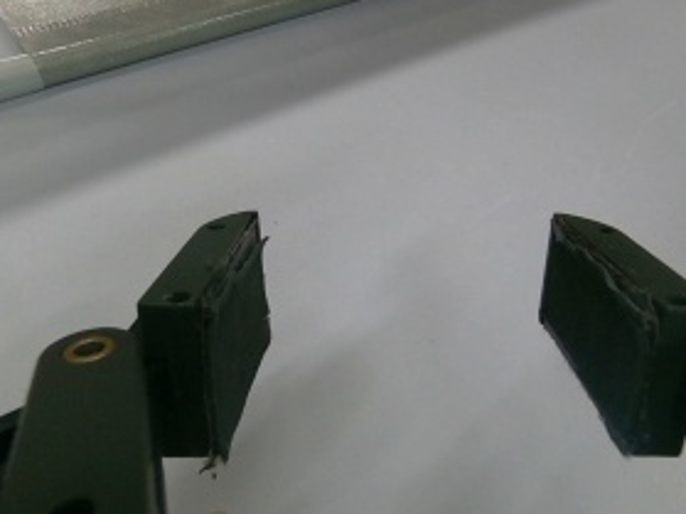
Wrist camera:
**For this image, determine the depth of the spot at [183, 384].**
3.0 in

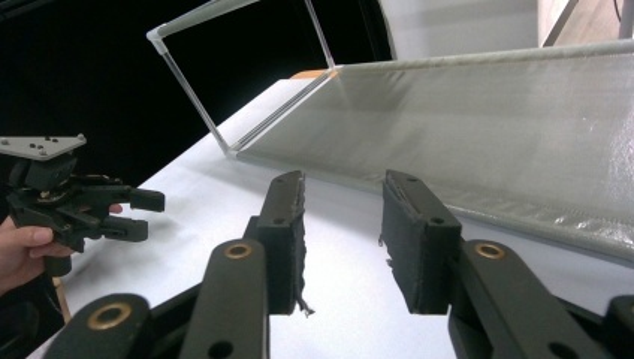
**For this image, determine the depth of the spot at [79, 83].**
40.4 in

